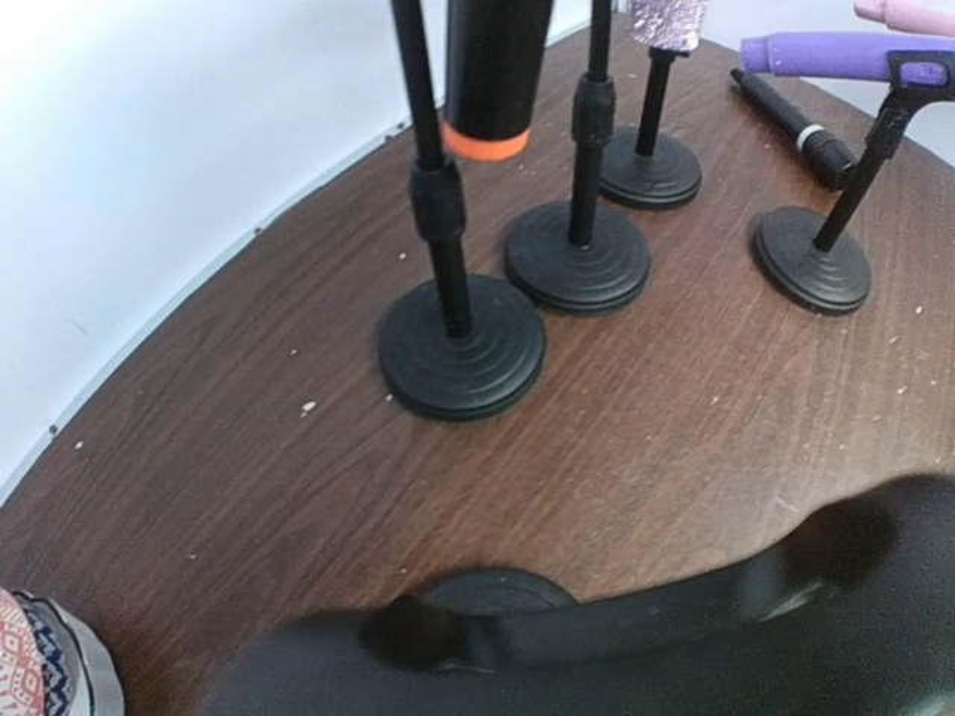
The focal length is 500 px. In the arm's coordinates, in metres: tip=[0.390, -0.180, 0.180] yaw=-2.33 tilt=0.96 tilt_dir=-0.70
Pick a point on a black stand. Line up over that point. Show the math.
Black stand: at (463, 342)
Where the gripper would land: (523, 640)
Gap right in the image ≈ -0.034 m
Gap up in the image ≈ 0.174 m
Image right, in the arm's axes = (cos(yaw), sin(yaw)) = (cos(-2.33), sin(-2.33)) = (-0.688, -0.725)
Image up, in the arm's axes = (-sin(yaw), cos(yaw)) = (0.725, -0.688)
Move = gap right × image right + gap up × image up = -0.034 × (-0.688, -0.725) + 0.174 × (0.725, -0.688) = (0.150, -0.095) m
Target = tip + move = (0.390, -0.180) + (0.150, -0.095) = (0.540, -0.275) m
Length of the move = √(0.150² + (-0.095)²) = 0.178 m
Lined up before the move (within 0.02 m)? 0.178 ≥ 0.02, so no
